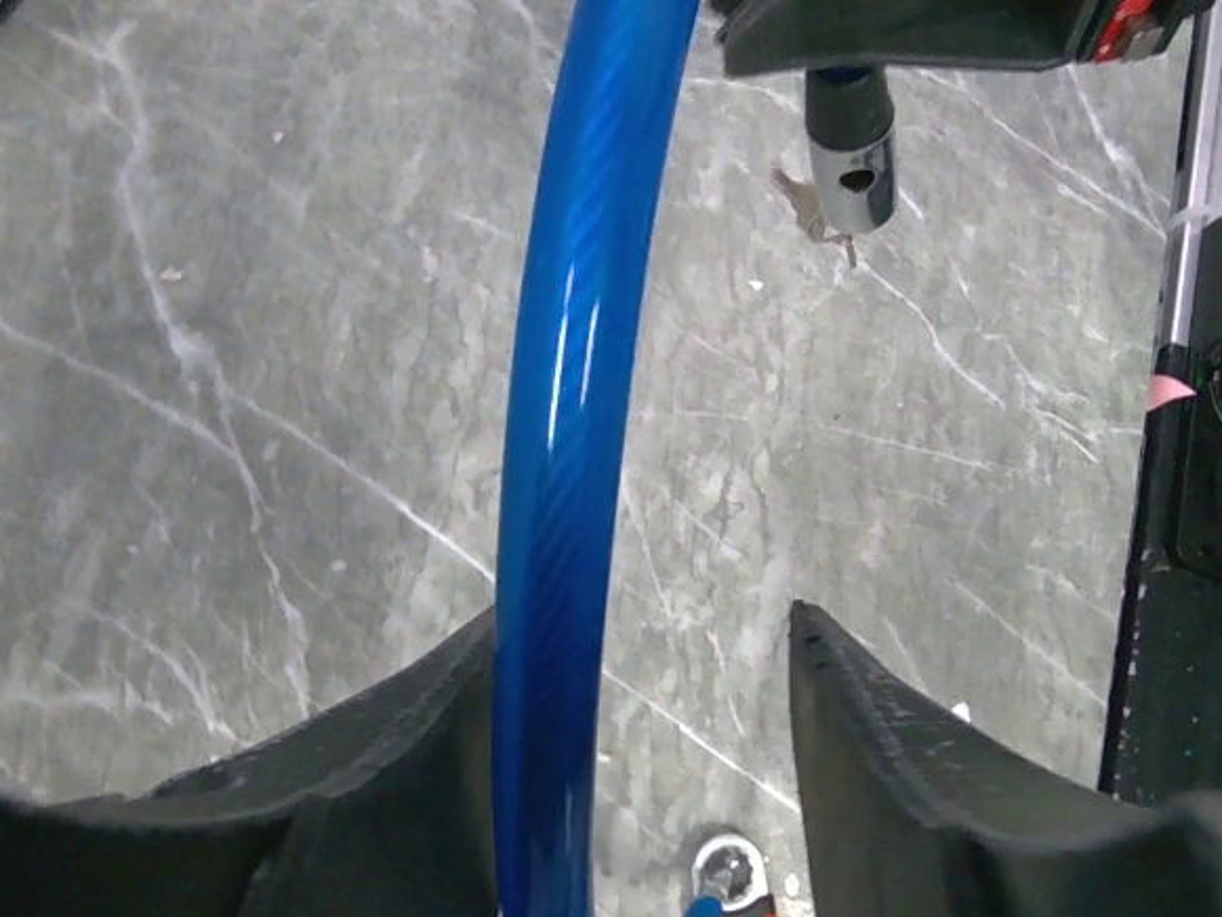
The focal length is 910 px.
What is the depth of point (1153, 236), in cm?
48.9
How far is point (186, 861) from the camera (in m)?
0.048
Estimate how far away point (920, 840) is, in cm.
6.3
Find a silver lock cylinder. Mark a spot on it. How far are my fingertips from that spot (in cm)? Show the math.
Where the fingertips would meet: at (662, 617), depth ≈ 14.9 cm
Silver lock cylinder: at (848, 106), depth ≈ 23.9 cm
Ahead = object depth − fingertip depth = 23.9 − 14.9 = 9.0 cm
Right of the fingertips ≈ 4.5 cm
Down from the fingertips ≈ -12.4 cm
Straight-line distance = √(ahead² + right² + down²) = √(9.0² + 4.5² + (-12.4)²) = 16.0 cm
